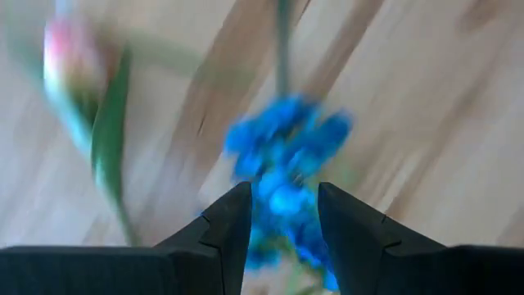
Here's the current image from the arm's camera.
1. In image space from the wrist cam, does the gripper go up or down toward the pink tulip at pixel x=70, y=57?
up
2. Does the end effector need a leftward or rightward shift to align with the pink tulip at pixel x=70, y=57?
left
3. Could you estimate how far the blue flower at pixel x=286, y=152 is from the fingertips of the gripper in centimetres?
6.9
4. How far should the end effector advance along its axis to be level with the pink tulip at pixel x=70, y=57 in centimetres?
9.2
